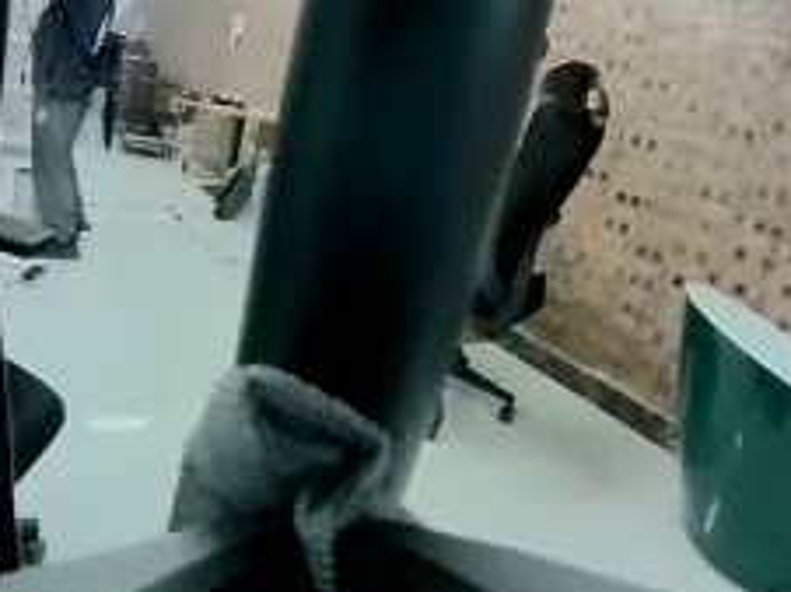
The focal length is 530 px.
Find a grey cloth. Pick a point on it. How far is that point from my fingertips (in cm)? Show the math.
Where the fingertips would meet: at (293, 506), depth ≈ 10.7 cm
Grey cloth: at (278, 450), depth ≈ 9.7 cm
Forward = object depth - fingertip depth = 9.7 - 10.7 = -1.0 cm
Right of the fingertips ≈ -0.2 cm
Down from the fingertips ≈ -1.6 cm
Total distance = √(forward² + right² + down²) = √((-1.0)² + (-0.2)² + (-1.6)²) = 1.9 cm
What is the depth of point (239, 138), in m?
4.266
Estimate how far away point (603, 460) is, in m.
1.688
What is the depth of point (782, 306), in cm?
152.6
